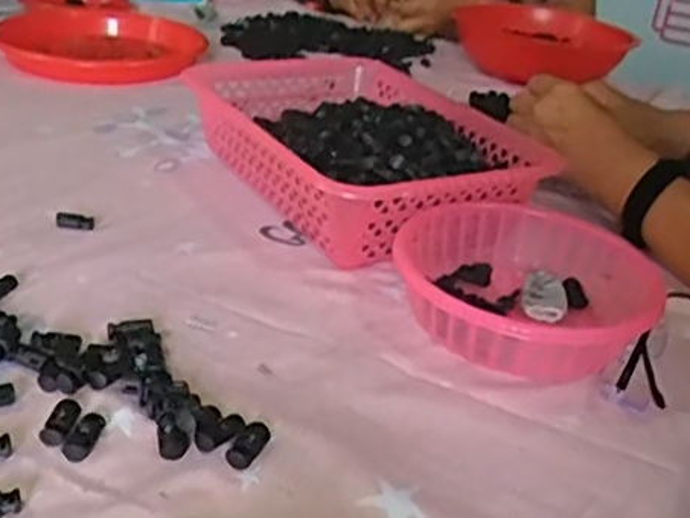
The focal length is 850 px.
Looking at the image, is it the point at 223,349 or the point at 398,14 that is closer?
the point at 223,349

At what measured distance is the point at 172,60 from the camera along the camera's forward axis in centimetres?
100.4

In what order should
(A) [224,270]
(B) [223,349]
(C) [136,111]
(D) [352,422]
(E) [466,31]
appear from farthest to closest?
(E) [466,31] → (C) [136,111] → (A) [224,270] → (B) [223,349] → (D) [352,422]

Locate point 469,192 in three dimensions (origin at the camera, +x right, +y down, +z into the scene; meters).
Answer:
(0.088, -0.047, 0.604)

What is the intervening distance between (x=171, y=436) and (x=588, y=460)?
0.220 m

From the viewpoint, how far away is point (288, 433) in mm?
437

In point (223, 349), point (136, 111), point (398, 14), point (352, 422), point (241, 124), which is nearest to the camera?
point (352, 422)

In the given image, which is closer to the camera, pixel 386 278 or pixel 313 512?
pixel 313 512

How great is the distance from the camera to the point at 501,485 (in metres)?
0.433

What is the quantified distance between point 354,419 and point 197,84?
1.238ft

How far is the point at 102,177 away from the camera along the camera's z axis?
691 millimetres

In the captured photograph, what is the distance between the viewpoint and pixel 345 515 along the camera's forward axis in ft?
1.310

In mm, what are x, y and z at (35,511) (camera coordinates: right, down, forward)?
(-139, 114, 379)

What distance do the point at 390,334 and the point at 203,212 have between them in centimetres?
20.5

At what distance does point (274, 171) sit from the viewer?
0.633 metres

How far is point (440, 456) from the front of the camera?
17.56 inches

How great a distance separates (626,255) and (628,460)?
16.1 centimetres

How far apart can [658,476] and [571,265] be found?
0.628 ft

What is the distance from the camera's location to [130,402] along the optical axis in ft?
1.471

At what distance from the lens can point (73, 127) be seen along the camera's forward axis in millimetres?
791

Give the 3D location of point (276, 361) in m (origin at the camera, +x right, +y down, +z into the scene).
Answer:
(-0.040, 0.060, 0.499)

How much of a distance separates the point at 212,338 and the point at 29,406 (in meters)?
0.115

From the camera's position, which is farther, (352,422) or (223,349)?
(223,349)
